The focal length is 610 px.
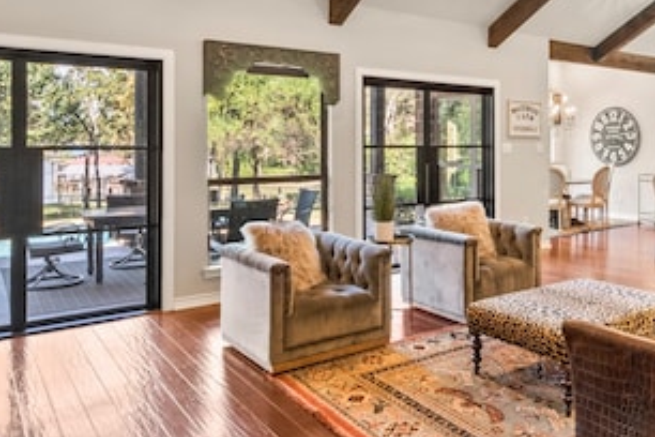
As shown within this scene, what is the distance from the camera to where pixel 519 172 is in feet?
24.4

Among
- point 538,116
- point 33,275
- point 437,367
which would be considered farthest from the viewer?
point 538,116

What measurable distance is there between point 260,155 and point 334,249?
71.6 inches

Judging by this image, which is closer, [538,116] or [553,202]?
[538,116]

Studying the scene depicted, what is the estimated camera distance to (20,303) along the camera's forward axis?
5069 mm

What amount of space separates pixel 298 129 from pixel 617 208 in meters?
7.17

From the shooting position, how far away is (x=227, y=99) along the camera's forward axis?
5677mm

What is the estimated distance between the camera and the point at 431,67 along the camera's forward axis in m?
6.55

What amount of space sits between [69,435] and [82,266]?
2.55 meters

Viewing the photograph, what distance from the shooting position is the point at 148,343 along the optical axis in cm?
463

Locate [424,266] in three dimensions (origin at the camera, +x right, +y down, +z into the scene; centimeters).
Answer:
(80, 37, 482)

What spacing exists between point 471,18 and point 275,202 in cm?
309

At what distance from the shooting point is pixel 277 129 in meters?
5.96

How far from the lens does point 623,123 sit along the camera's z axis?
10.2 metres

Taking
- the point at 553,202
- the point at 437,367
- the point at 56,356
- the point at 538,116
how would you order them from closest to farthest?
the point at 437,367 < the point at 56,356 < the point at 538,116 < the point at 553,202

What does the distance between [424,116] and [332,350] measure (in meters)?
3.52

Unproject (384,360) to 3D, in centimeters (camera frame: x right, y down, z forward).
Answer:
(39, 87, 394)

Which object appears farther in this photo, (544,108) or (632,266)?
(544,108)

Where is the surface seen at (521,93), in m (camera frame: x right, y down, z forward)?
(2.47, -1.59, 7.30)

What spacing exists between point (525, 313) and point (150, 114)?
11.7 ft

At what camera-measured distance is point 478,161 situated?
286 inches

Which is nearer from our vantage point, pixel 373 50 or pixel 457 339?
pixel 457 339

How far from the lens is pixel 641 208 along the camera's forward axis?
9.90m
